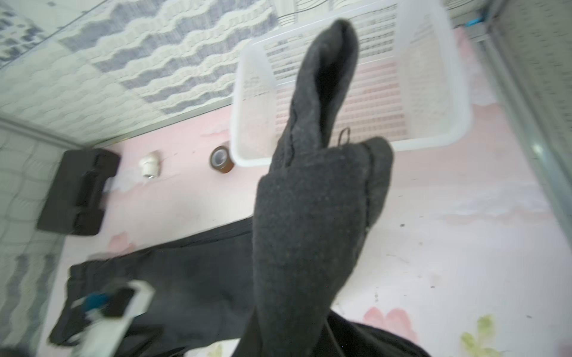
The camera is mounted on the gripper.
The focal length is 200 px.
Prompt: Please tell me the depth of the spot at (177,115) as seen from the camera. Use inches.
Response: 24

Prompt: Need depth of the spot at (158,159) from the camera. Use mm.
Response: 570

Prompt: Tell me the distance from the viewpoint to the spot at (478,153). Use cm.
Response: 32

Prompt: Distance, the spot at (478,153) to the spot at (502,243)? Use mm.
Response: 130

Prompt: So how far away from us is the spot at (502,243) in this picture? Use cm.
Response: 28

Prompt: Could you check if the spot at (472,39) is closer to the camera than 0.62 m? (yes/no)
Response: yes

